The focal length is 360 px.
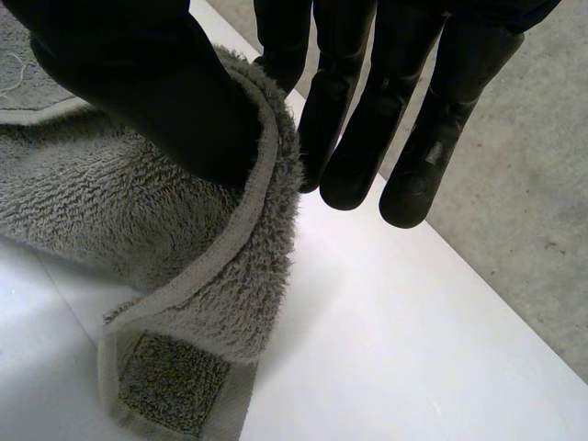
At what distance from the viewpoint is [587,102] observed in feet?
1.552

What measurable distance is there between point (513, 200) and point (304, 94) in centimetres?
39.4

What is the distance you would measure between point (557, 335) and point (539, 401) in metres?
0.197

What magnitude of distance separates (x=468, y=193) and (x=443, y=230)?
7.1cm

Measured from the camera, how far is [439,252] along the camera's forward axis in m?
0.545

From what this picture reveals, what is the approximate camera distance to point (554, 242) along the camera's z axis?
0.521 m

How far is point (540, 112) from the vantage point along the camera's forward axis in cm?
50.0

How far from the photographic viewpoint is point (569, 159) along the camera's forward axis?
494mm

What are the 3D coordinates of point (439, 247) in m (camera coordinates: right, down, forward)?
(0.229, 0.046, 0.555)

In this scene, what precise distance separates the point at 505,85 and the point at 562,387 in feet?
1.361

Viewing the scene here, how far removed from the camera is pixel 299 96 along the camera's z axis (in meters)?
0.667

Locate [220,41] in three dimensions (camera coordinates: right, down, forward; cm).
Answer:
(-12.4, -30.8, 63.2)

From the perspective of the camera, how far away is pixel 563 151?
496 millimetres

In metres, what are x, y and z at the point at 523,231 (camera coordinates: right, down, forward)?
(0.349, 0.022, 0.539)

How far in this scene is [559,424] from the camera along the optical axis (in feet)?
1.258

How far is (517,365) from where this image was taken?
435 mm

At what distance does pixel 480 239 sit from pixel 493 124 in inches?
6.97

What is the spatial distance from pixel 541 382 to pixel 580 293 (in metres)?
0.165
